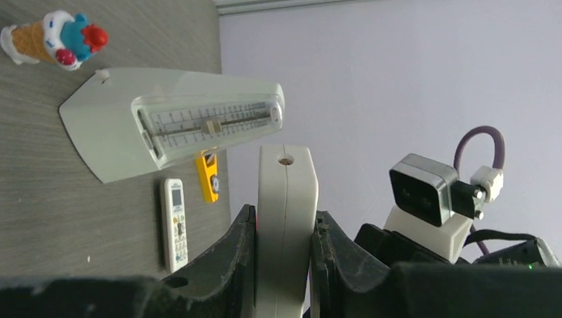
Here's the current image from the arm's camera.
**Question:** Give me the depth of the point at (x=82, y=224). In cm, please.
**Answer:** 34.0 cm or so.

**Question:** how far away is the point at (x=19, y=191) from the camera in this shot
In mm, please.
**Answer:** 276 mm, roughly.

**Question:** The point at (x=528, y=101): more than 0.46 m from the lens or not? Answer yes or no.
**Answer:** yes

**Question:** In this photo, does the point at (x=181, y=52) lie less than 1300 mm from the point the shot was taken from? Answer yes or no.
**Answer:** yes

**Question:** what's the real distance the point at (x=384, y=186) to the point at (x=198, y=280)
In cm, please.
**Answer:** About 82.1 cm apart.

